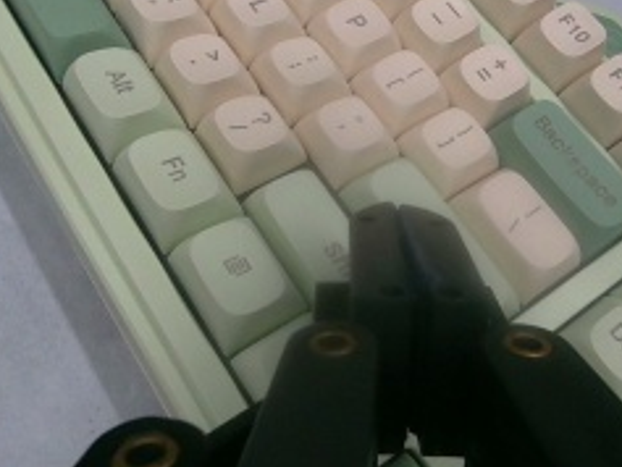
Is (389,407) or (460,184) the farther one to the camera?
(460,184)

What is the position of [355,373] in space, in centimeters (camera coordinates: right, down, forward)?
(0.5, 1.7, 6.7)

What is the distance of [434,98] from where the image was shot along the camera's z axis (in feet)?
0.421

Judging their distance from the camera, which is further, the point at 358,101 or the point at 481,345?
the point at 358,101

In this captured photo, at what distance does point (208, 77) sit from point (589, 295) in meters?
0.093

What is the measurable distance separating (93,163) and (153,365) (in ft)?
0.141

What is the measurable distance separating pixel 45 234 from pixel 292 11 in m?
0.078

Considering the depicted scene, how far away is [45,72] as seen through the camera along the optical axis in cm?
12.7

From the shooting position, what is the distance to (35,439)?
113mm

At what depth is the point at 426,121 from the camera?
4.95 inches

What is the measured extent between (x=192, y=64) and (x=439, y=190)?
0.059 meters

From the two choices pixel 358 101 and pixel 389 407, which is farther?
pixel 358 101

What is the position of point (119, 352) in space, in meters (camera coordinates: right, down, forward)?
(-0.040, 0.025, 0.123)

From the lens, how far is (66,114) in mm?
122

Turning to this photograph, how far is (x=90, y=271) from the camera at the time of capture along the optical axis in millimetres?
116

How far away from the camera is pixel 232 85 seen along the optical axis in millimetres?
122

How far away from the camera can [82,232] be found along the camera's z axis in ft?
0.372
